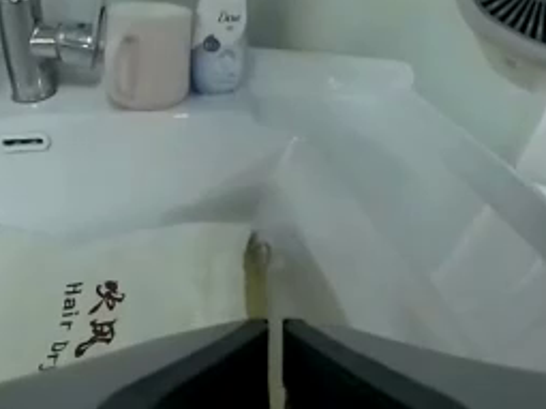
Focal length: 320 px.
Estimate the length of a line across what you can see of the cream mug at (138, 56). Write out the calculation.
Physical size ≈ 7.8 cm
Endpoints: (105, 56), (189, 56)
Apparent size = 189 - 105 = 84 px
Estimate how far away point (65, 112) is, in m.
0.28
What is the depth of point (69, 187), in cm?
29.8
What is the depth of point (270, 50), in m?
0.42
